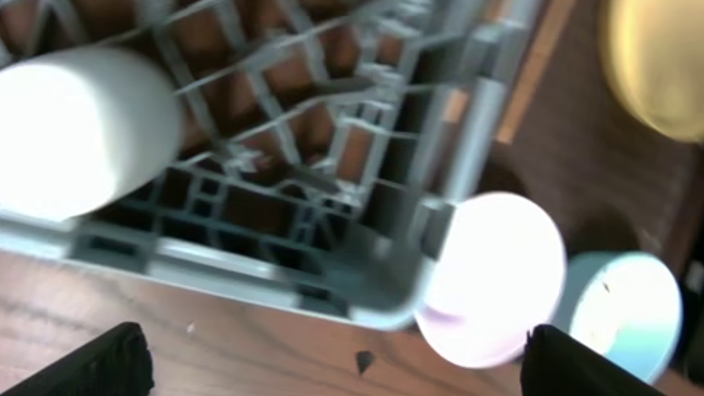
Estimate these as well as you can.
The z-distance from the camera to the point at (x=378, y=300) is 24 cm.
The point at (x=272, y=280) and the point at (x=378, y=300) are 6 cm apart.
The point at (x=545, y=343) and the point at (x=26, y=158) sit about 17 cm from each other.
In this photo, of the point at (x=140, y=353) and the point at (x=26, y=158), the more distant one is the point at (x=26, y=158).
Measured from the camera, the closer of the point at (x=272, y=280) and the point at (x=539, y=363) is the point at (x=539, y=363).
